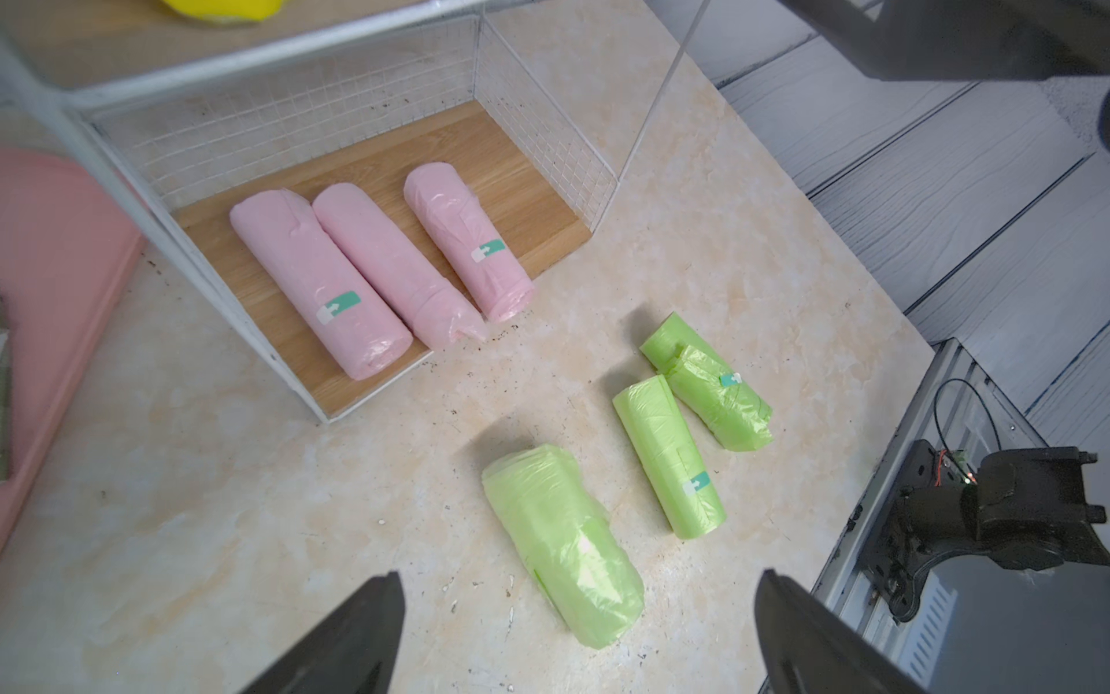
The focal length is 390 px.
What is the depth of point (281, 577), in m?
0.25
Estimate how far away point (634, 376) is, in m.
0.38
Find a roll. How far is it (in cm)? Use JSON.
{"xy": [645, 403], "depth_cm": 33.4}
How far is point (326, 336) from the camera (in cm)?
25.8
